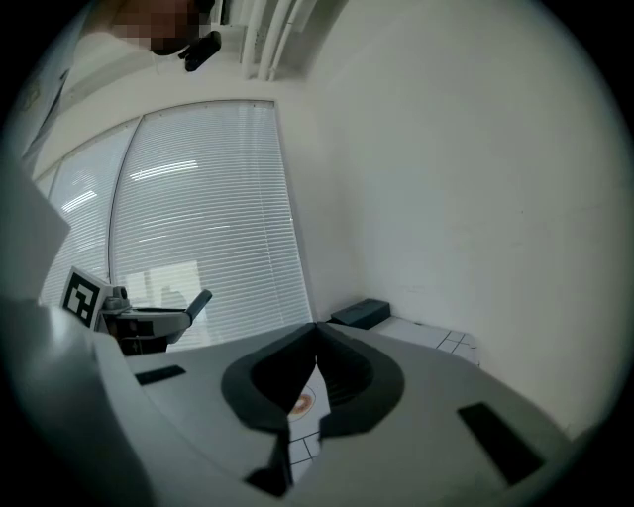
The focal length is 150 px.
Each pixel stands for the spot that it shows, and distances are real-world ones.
the point at column 310, row 267 to the point at column 442, row 146 dist	72.9 cm
d(the point at column 216, row 252, the point at column 399, row 192)	83.7 cm
farther of the point at column 399, row 192 and the point at column 216, row 252	the point at column 216, row 252
